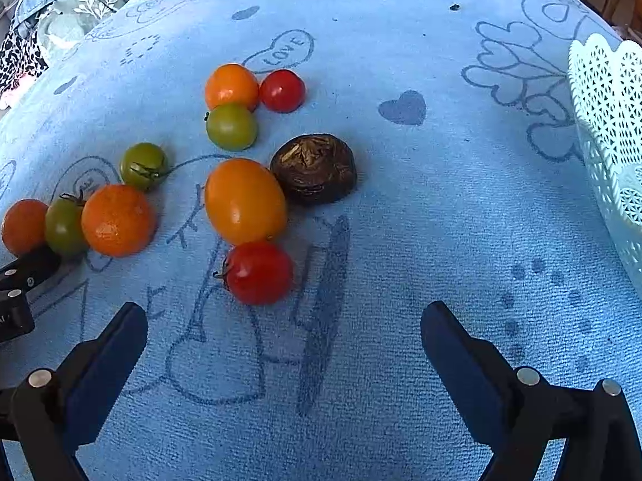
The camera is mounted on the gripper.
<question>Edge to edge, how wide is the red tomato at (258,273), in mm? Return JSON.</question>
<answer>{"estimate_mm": 28}</answer>
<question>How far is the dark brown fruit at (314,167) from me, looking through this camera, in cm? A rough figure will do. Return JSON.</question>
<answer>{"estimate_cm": 15}</answer>
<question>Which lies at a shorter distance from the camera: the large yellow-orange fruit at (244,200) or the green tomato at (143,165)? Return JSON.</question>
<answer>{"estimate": "large yellow-orange fruit"}</answer>
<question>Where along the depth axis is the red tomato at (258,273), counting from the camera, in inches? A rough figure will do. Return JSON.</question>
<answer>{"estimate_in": 5}</answer>
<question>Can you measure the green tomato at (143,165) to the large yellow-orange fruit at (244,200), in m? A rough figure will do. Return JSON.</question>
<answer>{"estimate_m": 0.08}</answer>
